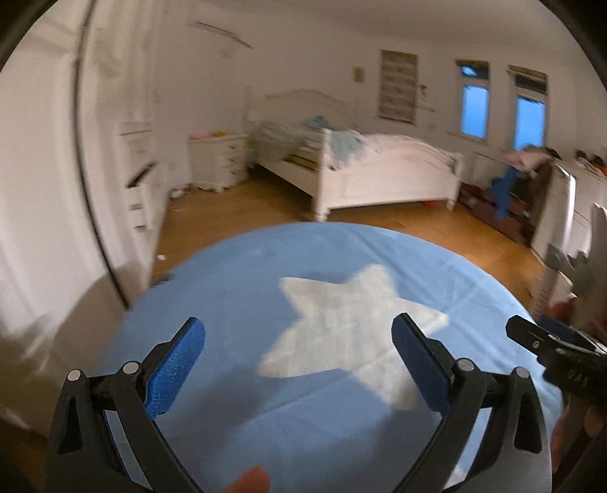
The range from the camera to point 231,97 is 8 feet.
Looking at the blue star-patterned cloth at 342,416 and point 298,72, what sits nearer the lens is the blue star-patterned cloth at 342,416.
Checking point 401,116 against point 304,200, the farther from the camera turns out to be point 401,116.
